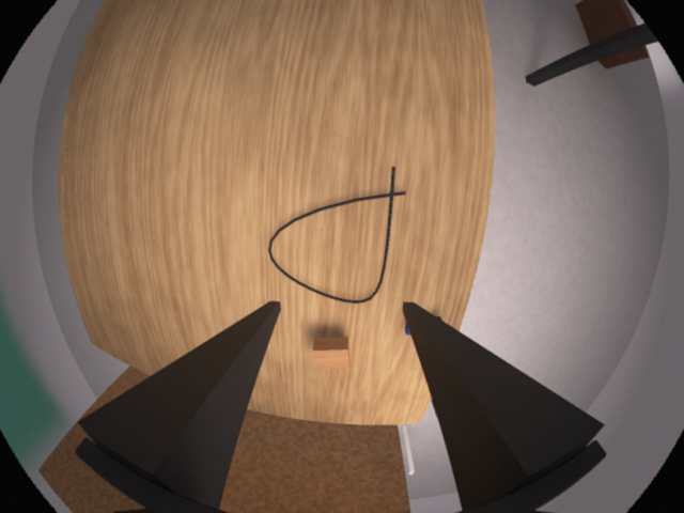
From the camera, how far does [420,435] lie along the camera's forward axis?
169.9cm

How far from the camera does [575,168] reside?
1.000 metres

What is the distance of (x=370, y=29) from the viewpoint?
0.199 m

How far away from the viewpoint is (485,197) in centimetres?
25.4

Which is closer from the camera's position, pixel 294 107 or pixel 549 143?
pixel 294 107

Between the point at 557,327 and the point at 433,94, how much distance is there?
2177mm

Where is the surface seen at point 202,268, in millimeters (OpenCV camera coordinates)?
(-195, 17, 294)

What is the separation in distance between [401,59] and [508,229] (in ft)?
4.296

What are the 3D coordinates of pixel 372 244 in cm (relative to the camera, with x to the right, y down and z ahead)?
(3.6, -1.4, 27.7)

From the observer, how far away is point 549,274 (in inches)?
48.10

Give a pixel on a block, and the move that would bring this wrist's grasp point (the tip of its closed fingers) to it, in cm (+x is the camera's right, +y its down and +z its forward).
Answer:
(331, 353), offset (-1.3, 10.2, 18.3)

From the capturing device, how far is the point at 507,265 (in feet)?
3.993

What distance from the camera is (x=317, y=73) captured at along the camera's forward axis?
220mm

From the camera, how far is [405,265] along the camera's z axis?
28.3 centimetres

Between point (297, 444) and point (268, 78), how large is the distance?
720 millimetres

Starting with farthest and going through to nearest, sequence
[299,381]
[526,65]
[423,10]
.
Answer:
[526,65], [299,381], [423,10]

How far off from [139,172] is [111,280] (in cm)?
23.5

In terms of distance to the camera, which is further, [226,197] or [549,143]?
[549,143]
